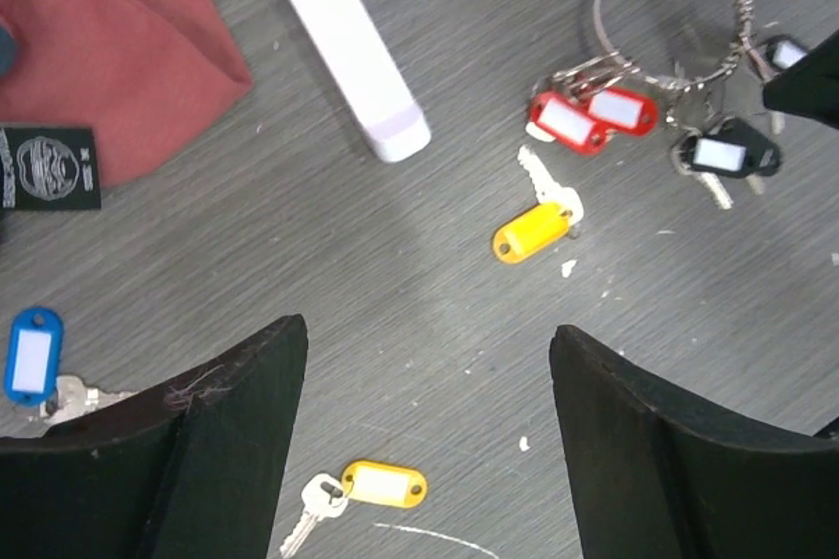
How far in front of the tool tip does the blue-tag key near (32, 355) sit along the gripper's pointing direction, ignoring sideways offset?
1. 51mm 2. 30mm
1
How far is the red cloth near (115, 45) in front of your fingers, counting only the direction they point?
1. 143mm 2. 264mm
1
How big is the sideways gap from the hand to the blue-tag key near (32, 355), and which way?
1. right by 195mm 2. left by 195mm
2
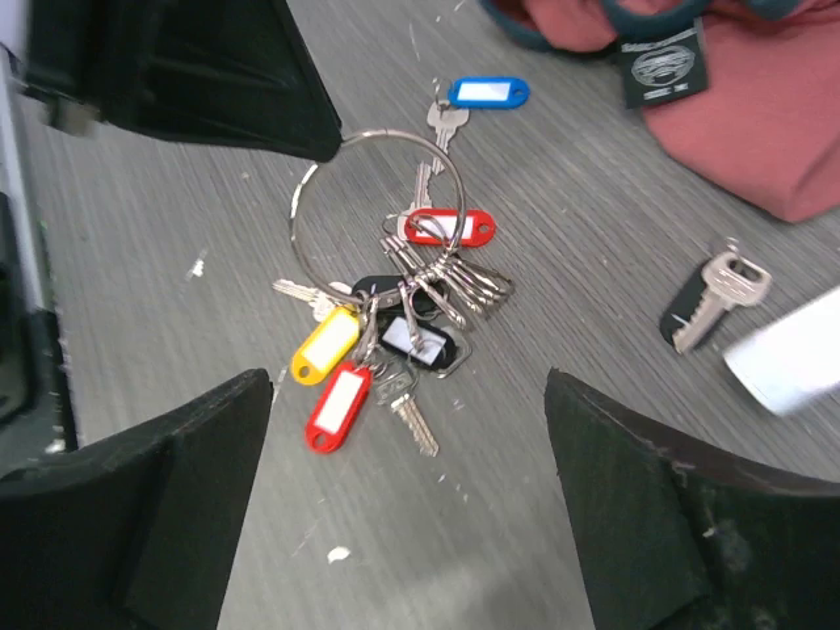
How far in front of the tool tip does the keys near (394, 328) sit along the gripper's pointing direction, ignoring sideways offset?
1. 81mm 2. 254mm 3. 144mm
1
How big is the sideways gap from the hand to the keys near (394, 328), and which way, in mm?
Left by 7mm.
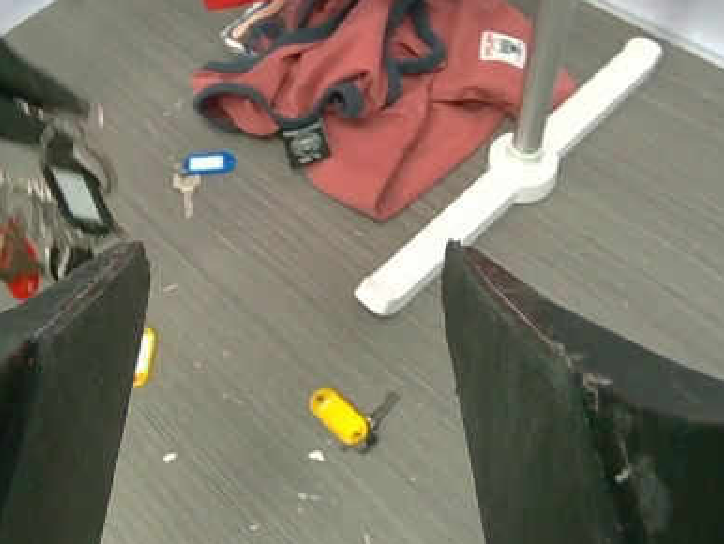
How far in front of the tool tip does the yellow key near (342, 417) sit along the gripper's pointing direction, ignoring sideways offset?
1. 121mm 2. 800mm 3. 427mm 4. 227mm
1
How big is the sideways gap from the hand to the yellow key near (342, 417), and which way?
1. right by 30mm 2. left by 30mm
1
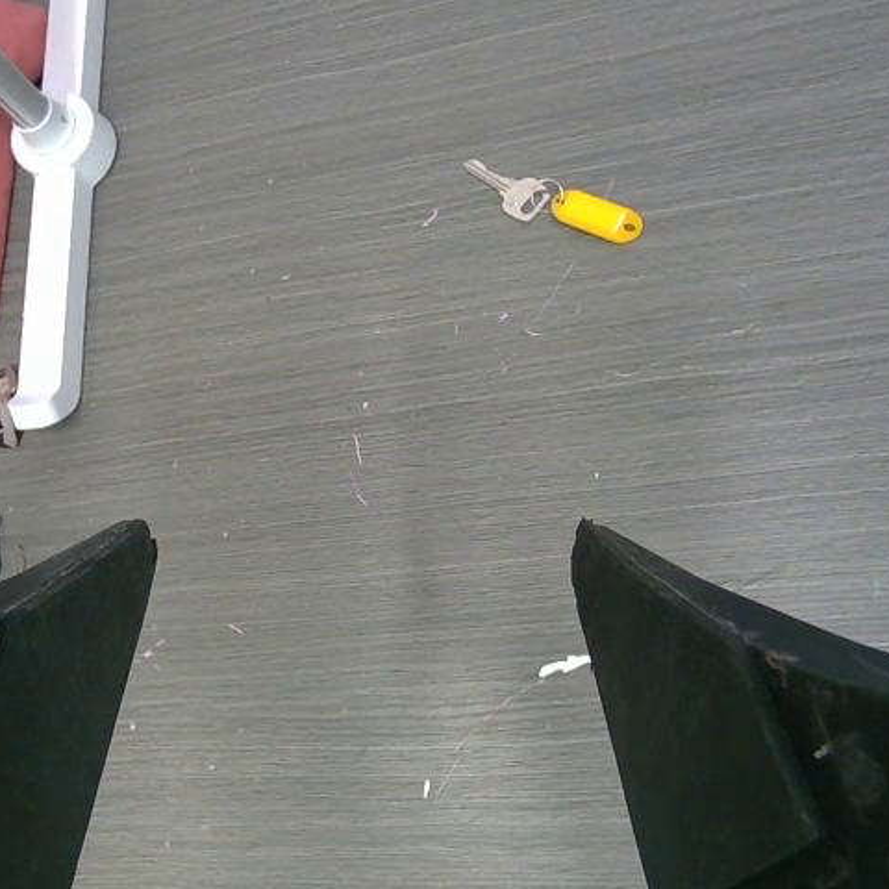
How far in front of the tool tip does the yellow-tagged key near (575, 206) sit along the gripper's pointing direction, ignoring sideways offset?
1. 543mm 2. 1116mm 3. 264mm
3
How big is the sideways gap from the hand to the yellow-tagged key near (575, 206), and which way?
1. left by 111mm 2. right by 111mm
2
